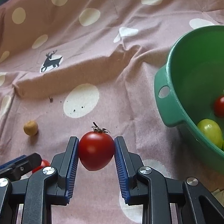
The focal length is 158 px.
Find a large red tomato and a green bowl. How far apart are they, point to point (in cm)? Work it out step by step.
Large red tomato: at (96, 151), depth ≈ 10.7 cm
Green bowl: at (164, 104), depth ≈ 13.3 cm
Offset in the image plane ≈ 6.9 cm
Depth offset = 13.3 - 10.7 = 2.6 cm
Distance = √(offset in the image plane² + depth offset²) = √(6.9² + 2.6²) = 7.4 cm
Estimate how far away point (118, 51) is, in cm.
26.9
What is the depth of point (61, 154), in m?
0.10
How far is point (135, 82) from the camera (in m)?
0.23
